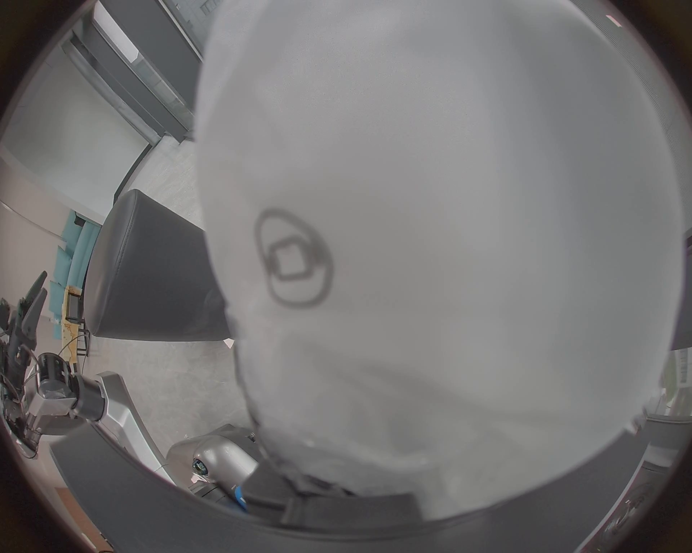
**Is the separation between the surface at (x=244, y=436) and the camera under 7 inches? (Y/N)**
N

